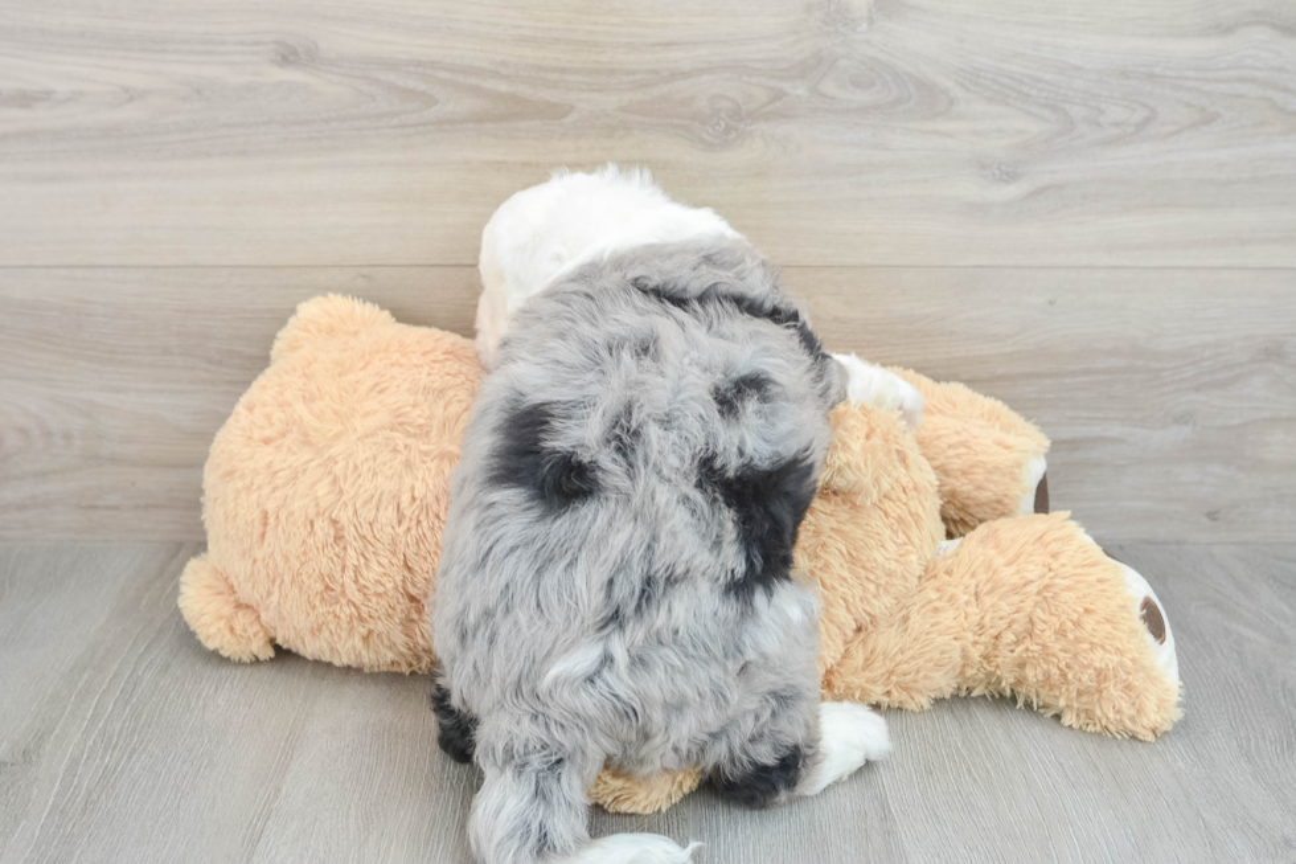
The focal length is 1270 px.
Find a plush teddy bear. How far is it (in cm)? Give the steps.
Position in the image: (862, 543)
Endpoints: (204, 479), (1164, 614)
Size in the image = √((1164 - 204)² + (614 - 479)²) = 969 px
True size ≈ 52.0 cm
Distance = focal length · true size / size in the image = 1270 · 52.0 / 969 = 68.2 cm
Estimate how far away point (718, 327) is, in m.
0.594
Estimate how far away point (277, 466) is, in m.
0.699
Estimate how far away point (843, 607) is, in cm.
67.4
